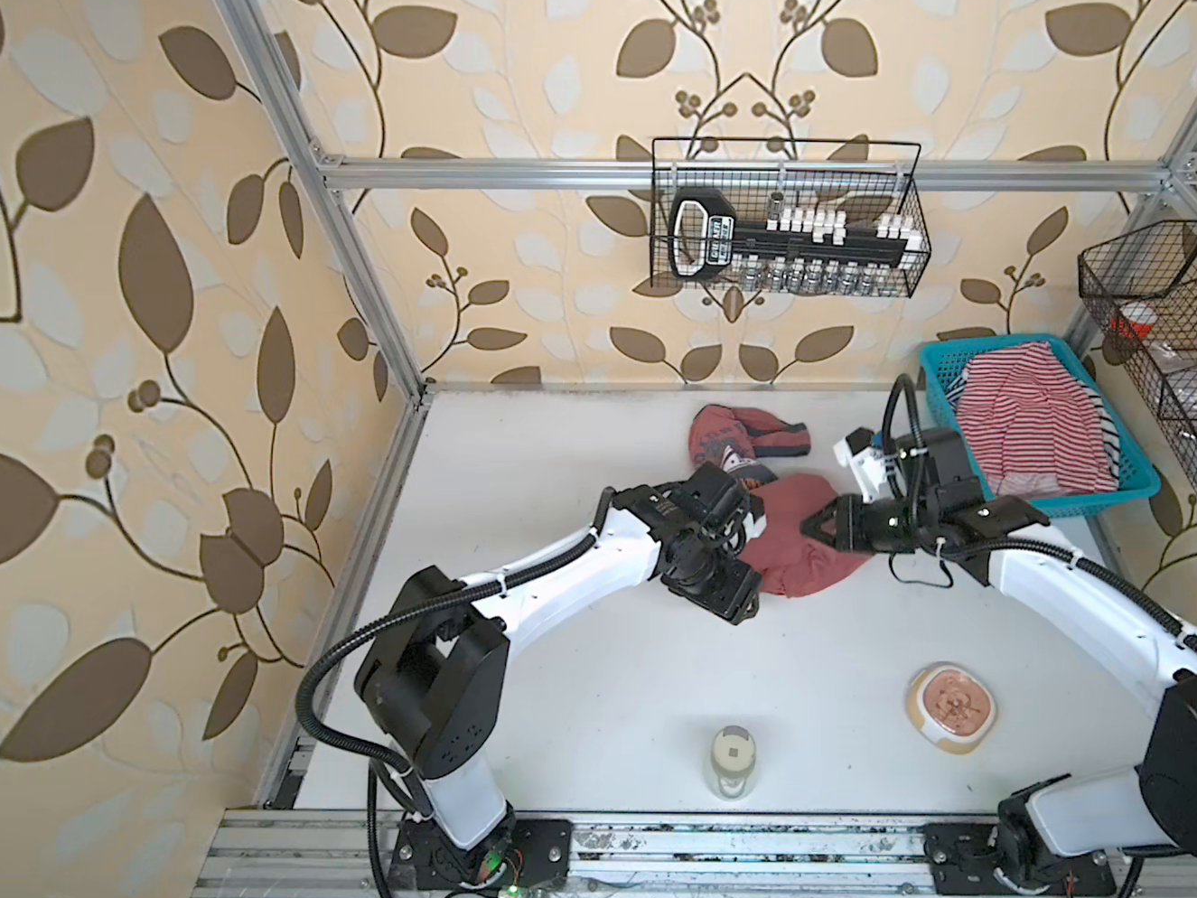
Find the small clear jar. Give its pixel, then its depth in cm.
(732, 765), 72.5 cm
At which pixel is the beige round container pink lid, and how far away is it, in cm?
(952, 706), 84.0 cm
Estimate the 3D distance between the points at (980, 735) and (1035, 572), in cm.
36.6
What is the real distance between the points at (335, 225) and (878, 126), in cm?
79.1
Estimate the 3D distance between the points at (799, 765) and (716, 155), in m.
0.816
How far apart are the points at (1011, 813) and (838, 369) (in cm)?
76.3
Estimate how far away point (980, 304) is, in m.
1.122
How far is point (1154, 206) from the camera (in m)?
0.947
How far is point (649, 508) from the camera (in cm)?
62.8
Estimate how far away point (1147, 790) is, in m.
0.476
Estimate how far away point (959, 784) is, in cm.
81.2
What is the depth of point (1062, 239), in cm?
102.3
